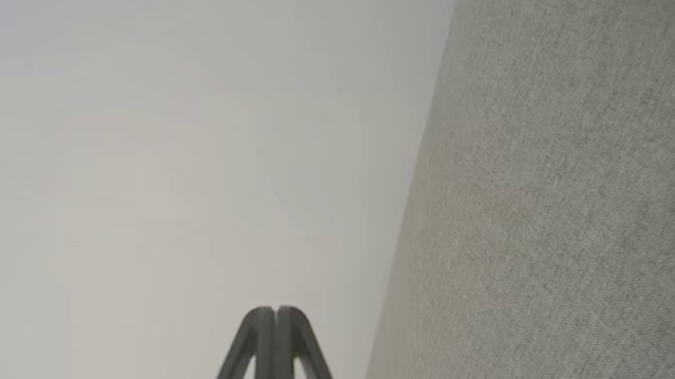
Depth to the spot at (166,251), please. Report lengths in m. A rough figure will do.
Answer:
0.57
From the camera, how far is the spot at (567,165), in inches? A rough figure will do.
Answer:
8
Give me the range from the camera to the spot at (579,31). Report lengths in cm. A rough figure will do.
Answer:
21
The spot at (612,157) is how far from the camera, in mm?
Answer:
192
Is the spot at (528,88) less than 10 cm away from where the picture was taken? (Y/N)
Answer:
N.
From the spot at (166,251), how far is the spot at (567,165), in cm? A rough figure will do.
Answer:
46
